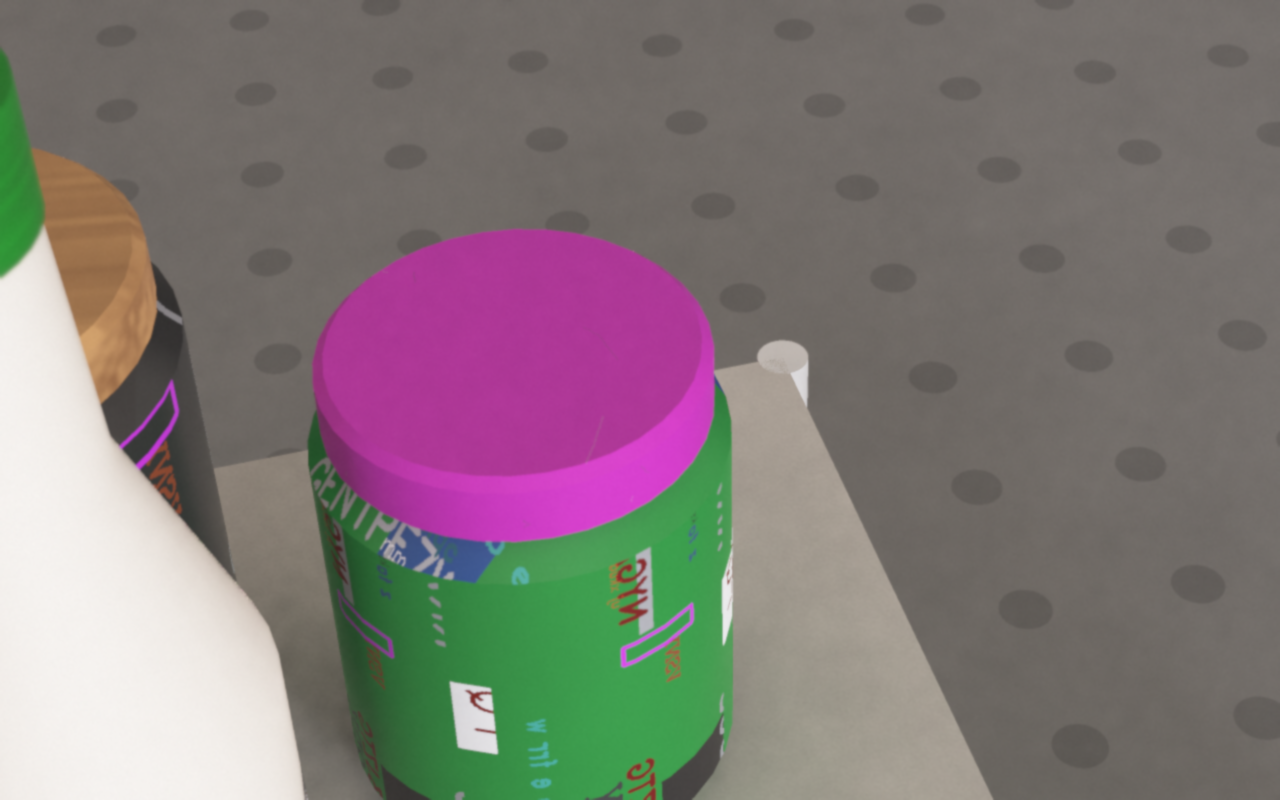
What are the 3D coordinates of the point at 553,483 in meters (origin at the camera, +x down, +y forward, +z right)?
(0.014, 0.384, -0.014)

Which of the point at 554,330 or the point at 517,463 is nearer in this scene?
the point at 517,463

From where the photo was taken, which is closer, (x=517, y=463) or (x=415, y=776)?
(x=517, y=463)

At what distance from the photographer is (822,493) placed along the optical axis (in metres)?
0.522

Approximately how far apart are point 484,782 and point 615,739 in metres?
0.026

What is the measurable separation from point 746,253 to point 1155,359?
166 millimetres

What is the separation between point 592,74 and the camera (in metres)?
1.036

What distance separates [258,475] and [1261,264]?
0.516 m

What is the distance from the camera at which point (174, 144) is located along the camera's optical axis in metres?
1.006

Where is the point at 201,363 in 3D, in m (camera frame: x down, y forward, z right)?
(-0.014, 0.898, -0.166)

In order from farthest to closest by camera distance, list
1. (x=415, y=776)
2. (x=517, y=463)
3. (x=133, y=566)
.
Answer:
1. (x=415, y=776)
2. (x=517, y=463)
3. (x=133, y=566)

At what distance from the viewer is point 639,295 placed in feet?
1.367

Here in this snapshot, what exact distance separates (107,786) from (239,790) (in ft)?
0.062

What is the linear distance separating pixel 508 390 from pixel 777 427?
5.90 inches

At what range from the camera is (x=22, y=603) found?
0.264 metres

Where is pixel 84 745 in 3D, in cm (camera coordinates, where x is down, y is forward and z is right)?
(4.0, 27.3, -6.4)

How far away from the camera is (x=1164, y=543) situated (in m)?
0.812

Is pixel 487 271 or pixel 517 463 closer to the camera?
pixel 517 463

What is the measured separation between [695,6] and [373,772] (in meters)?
0.675

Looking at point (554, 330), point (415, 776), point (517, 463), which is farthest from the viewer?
point (415, 776)

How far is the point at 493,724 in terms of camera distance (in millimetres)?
417

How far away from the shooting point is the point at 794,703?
47.7 cm

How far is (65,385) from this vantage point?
10.16 inches
